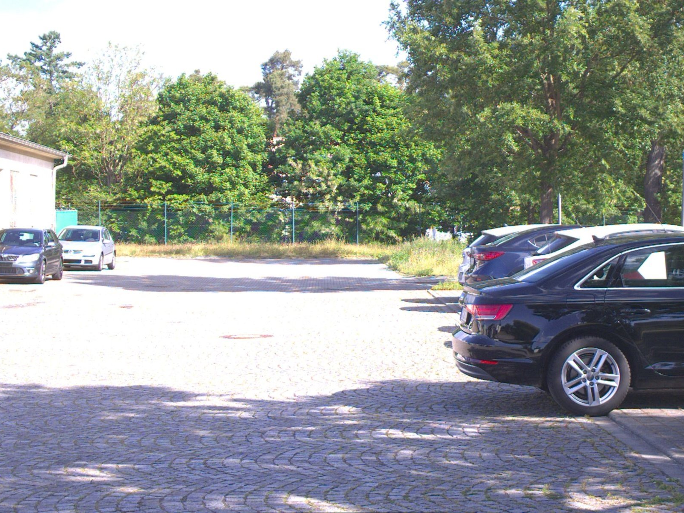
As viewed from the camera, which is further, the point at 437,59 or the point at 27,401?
the point at 437,59

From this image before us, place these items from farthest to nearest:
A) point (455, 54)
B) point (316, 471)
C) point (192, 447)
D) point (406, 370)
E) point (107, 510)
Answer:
point (455, 54)
point (406, 370)
point (192, 447)
point (316, 471)
point (107, 510)

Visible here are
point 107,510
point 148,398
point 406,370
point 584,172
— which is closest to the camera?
point 107,510

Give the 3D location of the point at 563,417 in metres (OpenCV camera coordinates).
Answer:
(1.85, 1.33, 12.26)

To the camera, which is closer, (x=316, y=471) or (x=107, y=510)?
(x=107, y=510)

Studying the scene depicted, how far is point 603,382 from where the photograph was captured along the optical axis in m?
11.7

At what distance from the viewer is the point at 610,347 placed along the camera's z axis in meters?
11.7

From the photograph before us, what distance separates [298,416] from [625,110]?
19719mm

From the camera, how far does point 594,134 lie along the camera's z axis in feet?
105

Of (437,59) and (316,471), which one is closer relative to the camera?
(316,471)

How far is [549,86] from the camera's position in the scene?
102 feet

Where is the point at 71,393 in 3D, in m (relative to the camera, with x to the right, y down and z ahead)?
(-2.81, 1.42, 15.23)

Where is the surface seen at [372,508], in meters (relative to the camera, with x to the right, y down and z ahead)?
(0.17, 1.44, 8.45)

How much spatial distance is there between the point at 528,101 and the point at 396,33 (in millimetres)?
4412

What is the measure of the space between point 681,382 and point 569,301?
3.60 feet

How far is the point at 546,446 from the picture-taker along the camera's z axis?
10.8 m

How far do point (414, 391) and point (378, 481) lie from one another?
5121 mm

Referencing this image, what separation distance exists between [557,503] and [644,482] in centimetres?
96

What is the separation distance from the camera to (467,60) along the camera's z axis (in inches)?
1368

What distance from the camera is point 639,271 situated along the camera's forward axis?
11.8 m

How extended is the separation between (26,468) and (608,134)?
83.6 ft

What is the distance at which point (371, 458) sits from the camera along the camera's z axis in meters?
10.2

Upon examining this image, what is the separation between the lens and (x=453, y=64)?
31224 mm
